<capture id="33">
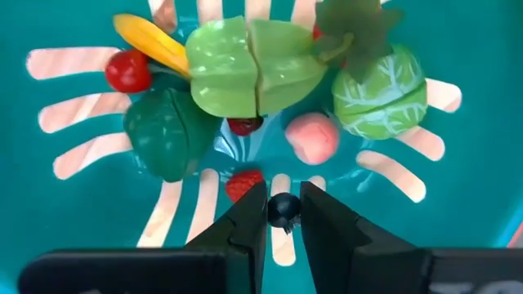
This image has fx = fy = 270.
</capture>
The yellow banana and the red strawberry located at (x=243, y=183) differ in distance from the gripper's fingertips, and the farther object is the yellow banana.
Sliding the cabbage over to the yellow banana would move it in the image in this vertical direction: up.
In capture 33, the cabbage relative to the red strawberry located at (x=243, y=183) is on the right.
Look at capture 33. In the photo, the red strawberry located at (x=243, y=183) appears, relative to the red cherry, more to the right.
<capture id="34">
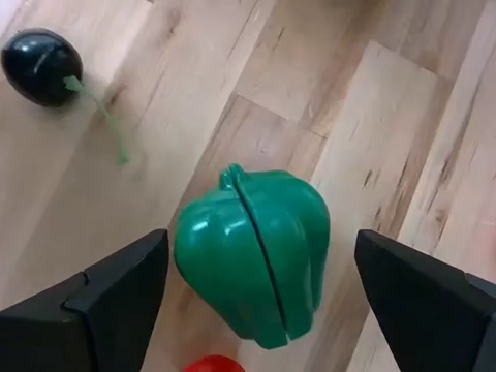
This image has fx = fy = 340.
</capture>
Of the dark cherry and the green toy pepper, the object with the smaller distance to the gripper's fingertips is the green toy pepper.
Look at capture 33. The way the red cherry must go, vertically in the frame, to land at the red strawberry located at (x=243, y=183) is down.
